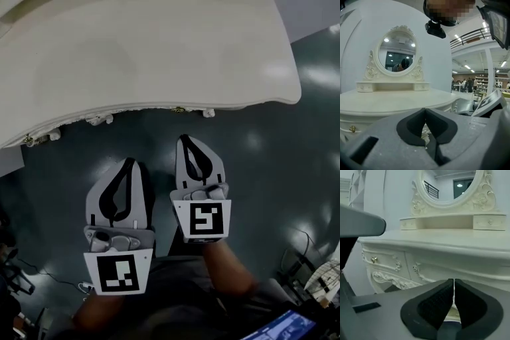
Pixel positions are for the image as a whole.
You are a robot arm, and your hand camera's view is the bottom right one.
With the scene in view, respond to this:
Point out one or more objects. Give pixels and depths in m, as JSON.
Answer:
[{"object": "drawer", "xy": [388, 261], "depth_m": 0.363}]

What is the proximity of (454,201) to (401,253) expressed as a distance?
456mm

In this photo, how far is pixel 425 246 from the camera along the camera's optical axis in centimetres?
19.1

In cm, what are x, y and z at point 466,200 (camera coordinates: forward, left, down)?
(39.8, -24.0, -33.7)

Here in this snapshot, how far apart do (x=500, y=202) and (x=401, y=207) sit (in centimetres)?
86.3

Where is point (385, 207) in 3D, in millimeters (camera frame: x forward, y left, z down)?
(945, 518, -541)

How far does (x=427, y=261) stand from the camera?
0.712 ft

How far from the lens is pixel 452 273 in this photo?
0.598ft

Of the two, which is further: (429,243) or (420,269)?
(420,269)

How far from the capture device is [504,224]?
0.830ft

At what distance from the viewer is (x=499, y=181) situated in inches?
9.47

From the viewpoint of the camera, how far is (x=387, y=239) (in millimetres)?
296

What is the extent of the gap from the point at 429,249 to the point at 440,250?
0.030 metres

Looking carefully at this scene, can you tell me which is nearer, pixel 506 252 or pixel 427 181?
pixel 506 252

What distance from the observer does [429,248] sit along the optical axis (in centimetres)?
18.2

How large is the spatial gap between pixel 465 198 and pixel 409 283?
1.795 ft

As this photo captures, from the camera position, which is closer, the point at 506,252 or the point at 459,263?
the point at 506,252

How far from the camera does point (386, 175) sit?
31.66 inches
